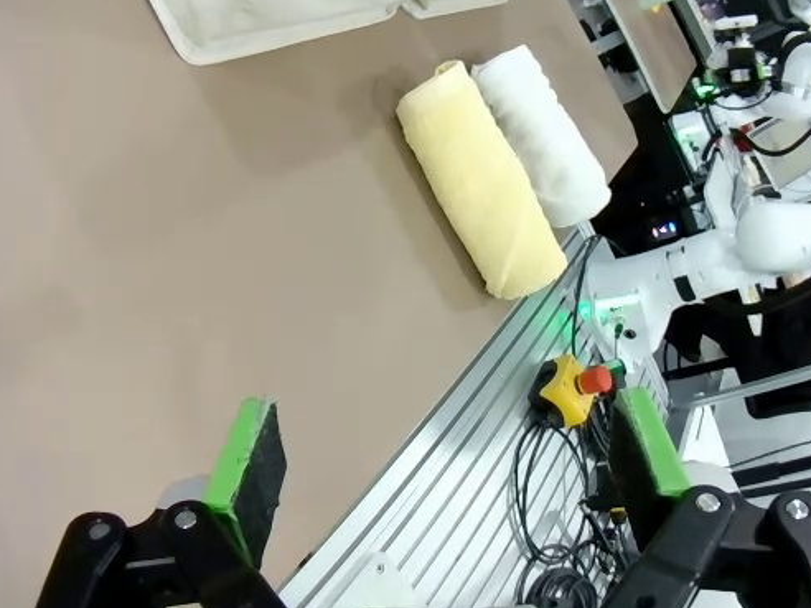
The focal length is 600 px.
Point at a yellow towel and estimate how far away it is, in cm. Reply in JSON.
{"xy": [480, 183], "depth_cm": 51.6}
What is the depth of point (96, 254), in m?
0.298
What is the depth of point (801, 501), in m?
0.089
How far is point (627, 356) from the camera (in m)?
1.043
